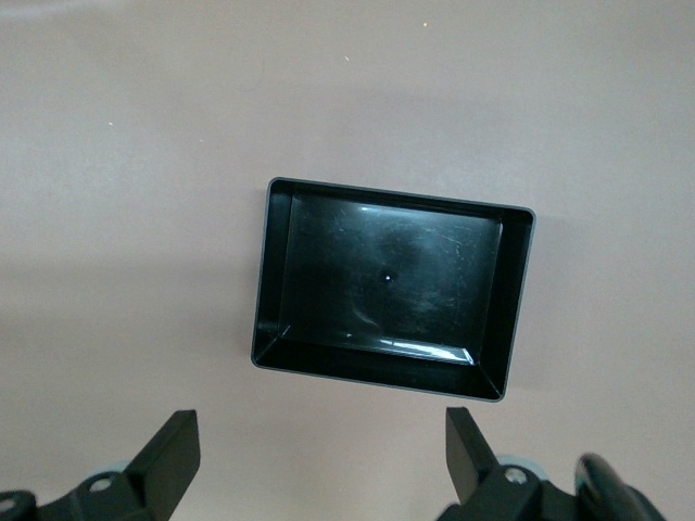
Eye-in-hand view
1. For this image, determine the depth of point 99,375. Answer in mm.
664
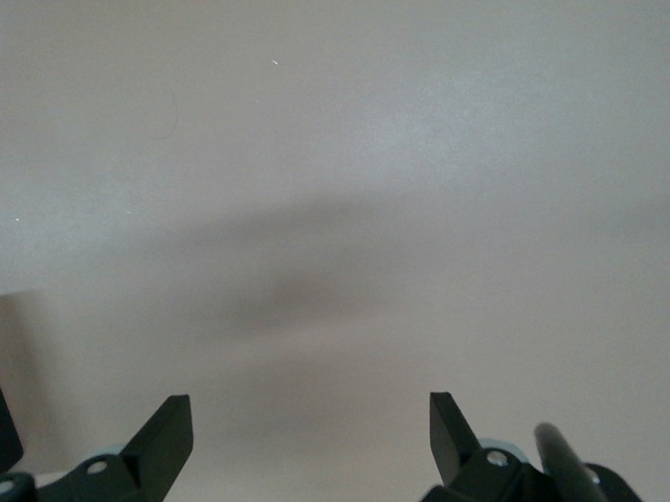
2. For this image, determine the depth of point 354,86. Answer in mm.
422
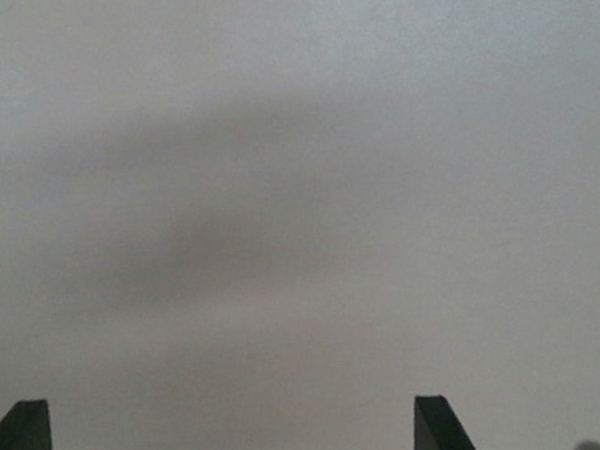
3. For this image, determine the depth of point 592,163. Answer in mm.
450
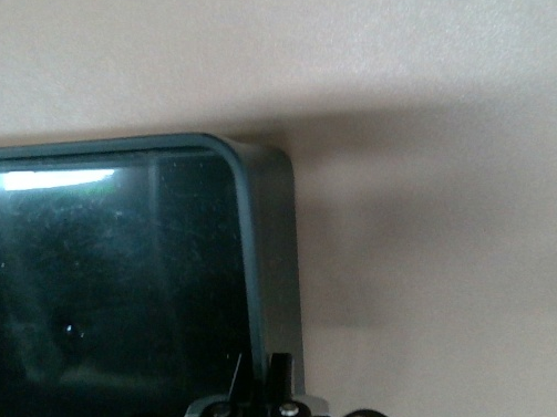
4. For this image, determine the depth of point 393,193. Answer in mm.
207
